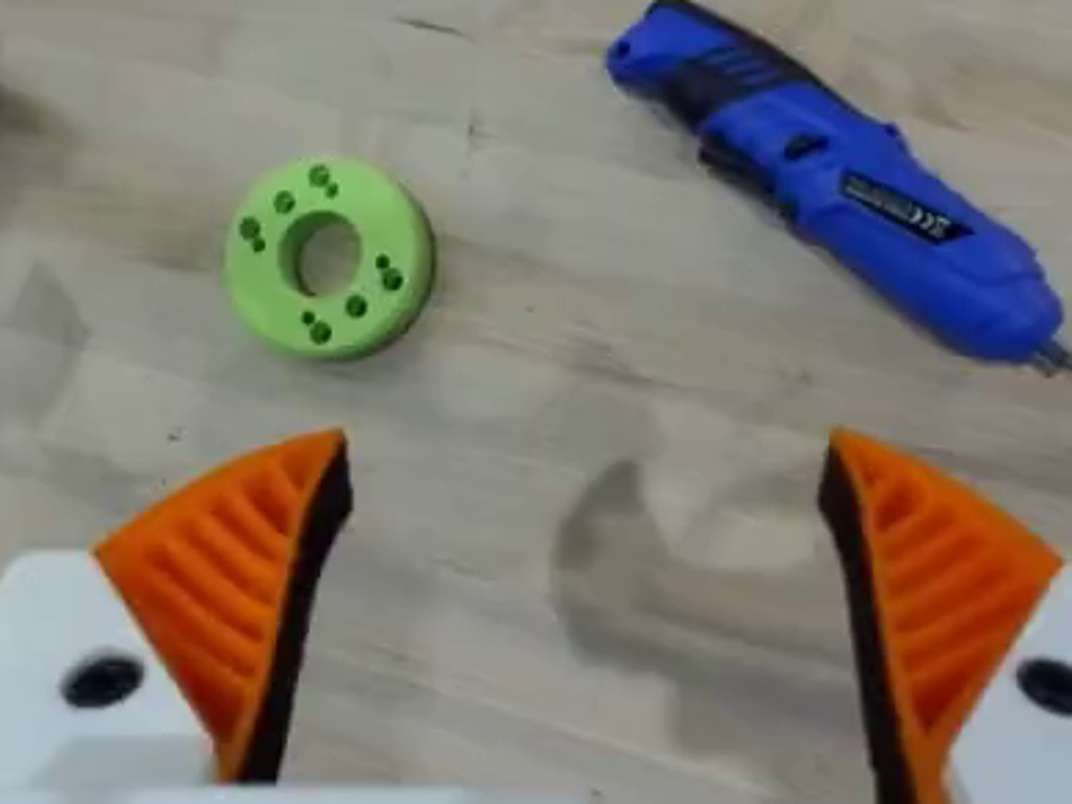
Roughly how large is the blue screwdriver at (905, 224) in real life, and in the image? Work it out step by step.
Physical size ~ 19.7 cm
Edge pixels: (635, 24), (1057, 336)
Size in pixels = sqrt((1057 - 635)**2 + (336 - 24)**2) = 525 px
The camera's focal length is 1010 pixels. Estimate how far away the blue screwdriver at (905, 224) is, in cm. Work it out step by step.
Distance = focal length * physical size / size in pixels = 1010 * 19.7 / 525 = 37.9 cm
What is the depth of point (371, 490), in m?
0.43
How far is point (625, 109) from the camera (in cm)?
42.8
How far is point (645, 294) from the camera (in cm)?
42.1
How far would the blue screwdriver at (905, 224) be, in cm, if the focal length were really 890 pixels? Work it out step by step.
Distance = focal length * physical size / size in pixels = 890 * 19.7 / 525 = 33.4 cm
